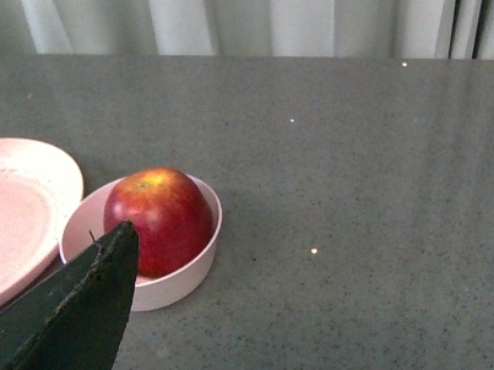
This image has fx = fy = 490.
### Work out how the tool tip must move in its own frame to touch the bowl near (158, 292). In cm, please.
10.7cm to the left, 20.3cm down and 16.1cm forward, gripper frame.

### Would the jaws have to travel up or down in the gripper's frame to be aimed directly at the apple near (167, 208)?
For pointing at the apple near (167, 208), the required vertical shift in the gripper frame is down.

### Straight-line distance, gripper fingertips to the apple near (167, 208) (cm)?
The fingertips are 26.4cm from the apple near (167, 208).

